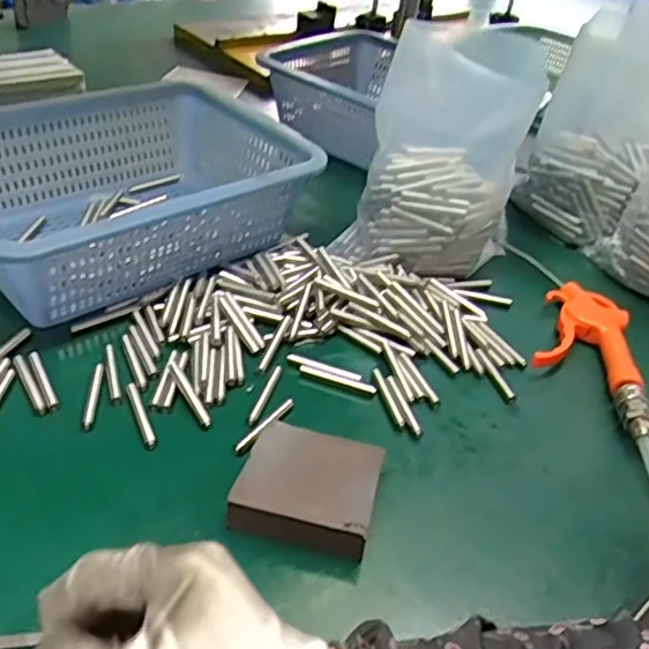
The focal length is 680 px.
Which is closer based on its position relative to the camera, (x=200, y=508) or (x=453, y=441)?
(x=200, y=508)

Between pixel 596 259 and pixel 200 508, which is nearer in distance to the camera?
pixel 200 508

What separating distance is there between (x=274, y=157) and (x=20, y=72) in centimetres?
44.2

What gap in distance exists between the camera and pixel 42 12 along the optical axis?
44.46 inches

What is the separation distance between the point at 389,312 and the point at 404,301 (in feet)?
0.062

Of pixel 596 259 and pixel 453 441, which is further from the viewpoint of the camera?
pixel 596 259

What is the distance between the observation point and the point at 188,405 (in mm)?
473

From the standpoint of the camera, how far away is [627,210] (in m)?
0.671

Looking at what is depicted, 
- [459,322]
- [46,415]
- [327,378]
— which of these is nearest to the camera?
[46,415]

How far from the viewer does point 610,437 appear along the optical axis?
1.621 feet

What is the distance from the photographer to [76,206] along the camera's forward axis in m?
0.676

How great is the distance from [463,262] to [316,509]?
33.6 centimetres

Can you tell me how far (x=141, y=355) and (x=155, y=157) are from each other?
0.298m

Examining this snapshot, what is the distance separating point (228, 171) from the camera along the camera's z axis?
2.381 ft

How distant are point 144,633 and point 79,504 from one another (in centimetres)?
18.1

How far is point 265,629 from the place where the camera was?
0.265 m

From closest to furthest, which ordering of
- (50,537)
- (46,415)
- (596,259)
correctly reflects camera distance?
1. (50,537)
2. (46,415)
3. (596,259)

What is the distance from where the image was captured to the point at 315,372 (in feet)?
1.692

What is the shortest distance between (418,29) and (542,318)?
280 mm

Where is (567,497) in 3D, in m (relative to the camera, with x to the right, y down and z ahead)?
(0.160, 0.114, 0.446)

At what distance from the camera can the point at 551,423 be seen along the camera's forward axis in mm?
500

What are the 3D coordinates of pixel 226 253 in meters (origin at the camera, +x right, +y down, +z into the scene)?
(-0.087, -0.063, 0.611)

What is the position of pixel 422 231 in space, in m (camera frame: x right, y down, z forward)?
(0.085, -0.081, 0.600)
